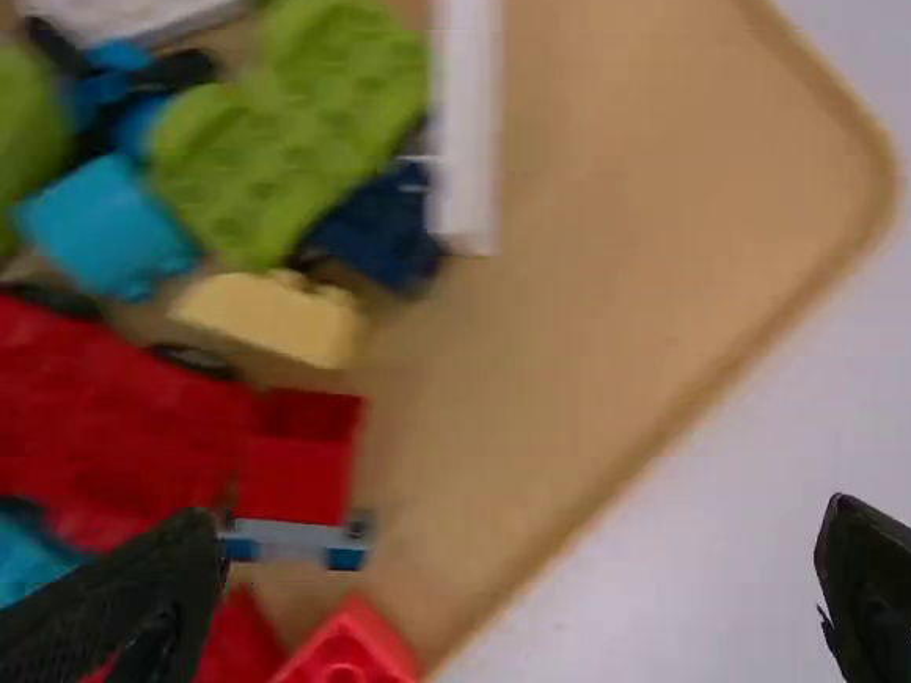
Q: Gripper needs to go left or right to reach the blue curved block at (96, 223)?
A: Left.
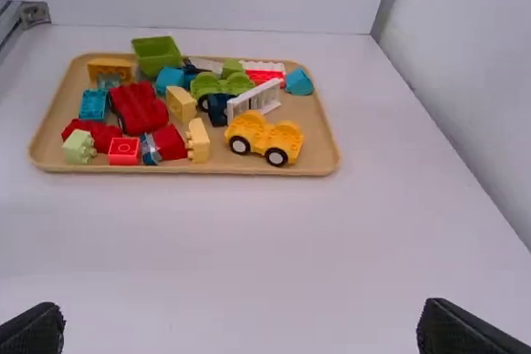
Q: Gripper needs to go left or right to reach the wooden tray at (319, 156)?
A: Right.
